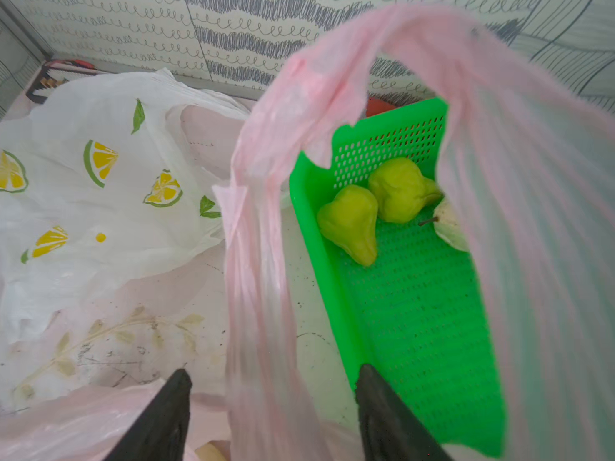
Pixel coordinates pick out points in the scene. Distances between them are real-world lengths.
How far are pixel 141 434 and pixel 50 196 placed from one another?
445 millimetres

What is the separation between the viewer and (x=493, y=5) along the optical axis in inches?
12.36

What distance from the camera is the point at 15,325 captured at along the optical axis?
0.998 feet

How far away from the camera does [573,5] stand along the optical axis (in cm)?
30.5

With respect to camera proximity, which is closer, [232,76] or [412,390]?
[412,390]

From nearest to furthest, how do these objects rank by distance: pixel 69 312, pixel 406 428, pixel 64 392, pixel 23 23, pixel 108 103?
pixel 406 428 → pixel 64 392 → pixel 69 312 → pixel 108 103 → pixel 23 23

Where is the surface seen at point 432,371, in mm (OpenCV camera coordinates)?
(132, 143, 331)

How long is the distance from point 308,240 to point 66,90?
41.5 centimetres

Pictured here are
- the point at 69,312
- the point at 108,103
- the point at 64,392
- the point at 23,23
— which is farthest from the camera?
the point at 23,23

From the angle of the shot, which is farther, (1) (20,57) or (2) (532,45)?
(1) (20,57)

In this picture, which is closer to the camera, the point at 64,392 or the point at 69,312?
the point at 64,392

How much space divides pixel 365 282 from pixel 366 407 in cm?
28.1

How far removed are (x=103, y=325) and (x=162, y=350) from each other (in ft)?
0.29

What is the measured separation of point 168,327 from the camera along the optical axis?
33.4 centimetres

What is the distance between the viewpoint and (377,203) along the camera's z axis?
0.34 meters

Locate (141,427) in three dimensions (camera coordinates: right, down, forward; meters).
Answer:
(-0.041, 0.045, 0.064)

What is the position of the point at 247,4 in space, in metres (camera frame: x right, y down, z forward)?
(-0.082, -0.280, 0.356)

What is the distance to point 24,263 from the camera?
28.7 centimetres

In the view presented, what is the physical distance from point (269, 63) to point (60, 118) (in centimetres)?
32.1

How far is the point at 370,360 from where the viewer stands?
1.080ft

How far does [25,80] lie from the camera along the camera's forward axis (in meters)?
0.50

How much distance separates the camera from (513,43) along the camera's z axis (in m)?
0.34

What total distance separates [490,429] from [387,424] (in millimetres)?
325
